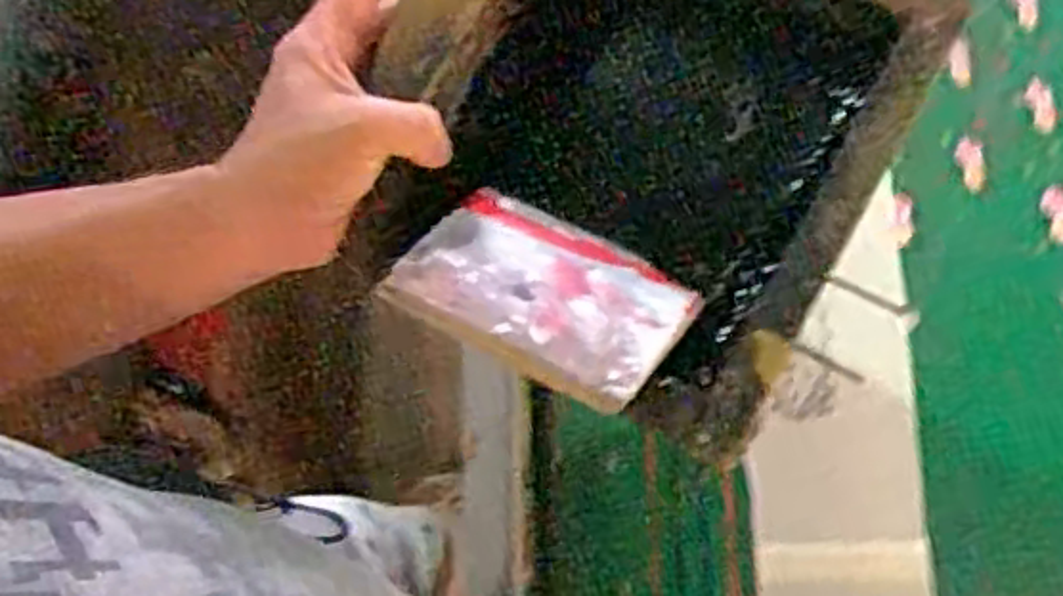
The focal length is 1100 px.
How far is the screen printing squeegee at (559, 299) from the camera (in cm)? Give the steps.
Edge pixels: (425, 234), (664, 359)
Actual size ~ 12.7 cm
Size in pixels = sqrt((664 - 425)**2 + (359 - 234)**2) = 270 px
Depth = focal length * actual size / size in pixels = 1100 * 12.7 / 270 = 51.7 cm
